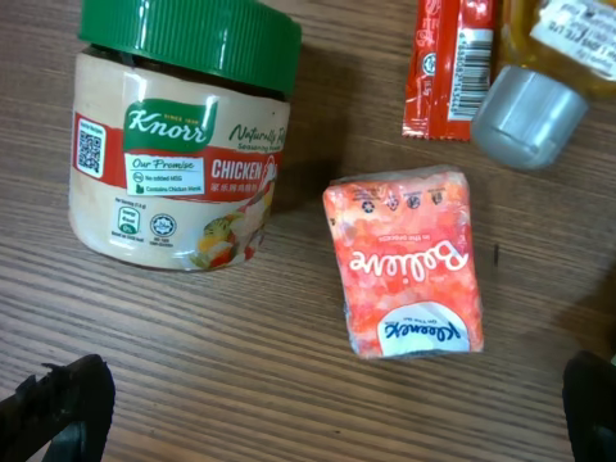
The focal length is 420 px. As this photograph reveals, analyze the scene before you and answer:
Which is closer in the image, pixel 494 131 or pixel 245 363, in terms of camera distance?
pixel 494 131

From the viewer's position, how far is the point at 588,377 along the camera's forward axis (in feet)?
0.25

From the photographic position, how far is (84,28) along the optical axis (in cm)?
12.3

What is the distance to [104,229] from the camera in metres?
0.13

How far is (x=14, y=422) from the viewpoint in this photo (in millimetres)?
69

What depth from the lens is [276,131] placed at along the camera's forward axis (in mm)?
137

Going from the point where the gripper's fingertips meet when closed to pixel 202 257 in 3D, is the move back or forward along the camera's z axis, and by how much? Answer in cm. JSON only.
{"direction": "forward", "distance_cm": 3.8}

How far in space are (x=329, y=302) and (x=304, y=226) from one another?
1.49 inches

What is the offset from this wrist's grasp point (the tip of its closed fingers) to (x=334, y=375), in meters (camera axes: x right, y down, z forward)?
(0.005, 0.037, 0.110)

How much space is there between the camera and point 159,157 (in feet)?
0.39

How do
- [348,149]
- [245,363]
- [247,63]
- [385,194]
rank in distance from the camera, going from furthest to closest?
[245,363]
[348,149]
[385,194]
[247,63]

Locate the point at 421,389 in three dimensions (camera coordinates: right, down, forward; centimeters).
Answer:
(5.5, 7.7, 19.8)

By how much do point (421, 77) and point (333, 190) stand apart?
0.06 m

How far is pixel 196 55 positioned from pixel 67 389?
8.4cm

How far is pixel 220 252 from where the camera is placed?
136mm

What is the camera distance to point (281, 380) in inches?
8.31

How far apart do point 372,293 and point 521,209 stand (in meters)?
0.08

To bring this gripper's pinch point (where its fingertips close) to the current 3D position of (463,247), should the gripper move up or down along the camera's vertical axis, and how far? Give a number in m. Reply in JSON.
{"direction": "up", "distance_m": 0.028}

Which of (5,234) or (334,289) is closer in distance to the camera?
(334,289)

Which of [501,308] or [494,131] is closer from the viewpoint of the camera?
[494,131]

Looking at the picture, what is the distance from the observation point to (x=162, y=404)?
0.23 metres

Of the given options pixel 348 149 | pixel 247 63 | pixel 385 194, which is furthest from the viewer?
pixel 348 149

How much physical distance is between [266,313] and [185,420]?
80 mm

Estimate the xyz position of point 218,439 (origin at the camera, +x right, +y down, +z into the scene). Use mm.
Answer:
(-47, 112, 228)

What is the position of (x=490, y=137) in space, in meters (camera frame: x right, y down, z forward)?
(0.061, -0.031, 0.134)

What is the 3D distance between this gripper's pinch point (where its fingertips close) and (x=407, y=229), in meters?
0.06

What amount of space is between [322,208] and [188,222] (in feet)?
0.23
